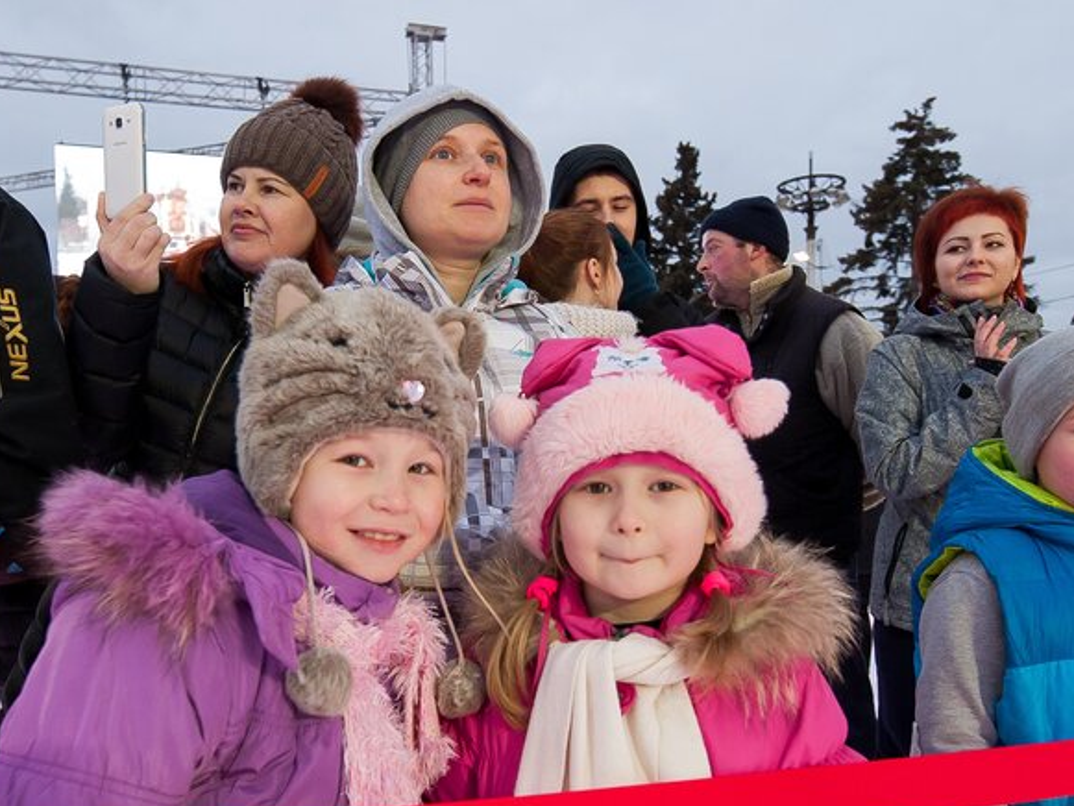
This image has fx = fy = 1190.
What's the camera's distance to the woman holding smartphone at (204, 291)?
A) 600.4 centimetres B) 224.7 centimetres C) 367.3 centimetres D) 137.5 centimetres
D
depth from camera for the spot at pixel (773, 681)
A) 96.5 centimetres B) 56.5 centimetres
A
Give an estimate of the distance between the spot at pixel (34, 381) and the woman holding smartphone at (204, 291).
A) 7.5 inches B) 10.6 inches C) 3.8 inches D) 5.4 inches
B
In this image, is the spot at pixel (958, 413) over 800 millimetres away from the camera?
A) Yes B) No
A
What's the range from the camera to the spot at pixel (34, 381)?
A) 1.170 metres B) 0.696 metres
A
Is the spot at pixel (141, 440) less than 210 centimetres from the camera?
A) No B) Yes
B
